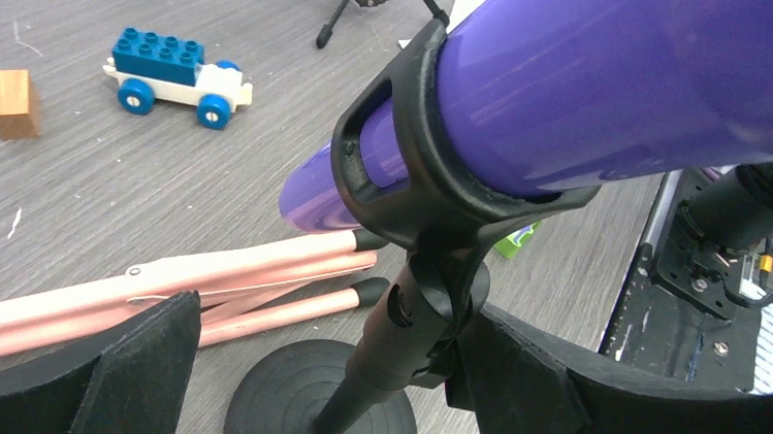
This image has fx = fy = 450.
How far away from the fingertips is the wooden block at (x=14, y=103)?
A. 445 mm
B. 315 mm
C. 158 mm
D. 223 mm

B.

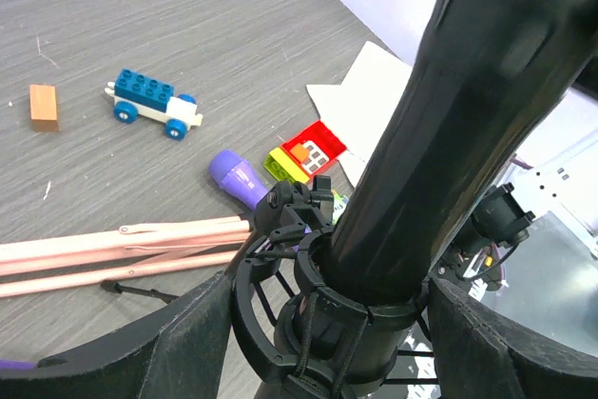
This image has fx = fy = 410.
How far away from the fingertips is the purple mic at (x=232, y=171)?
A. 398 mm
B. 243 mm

A.

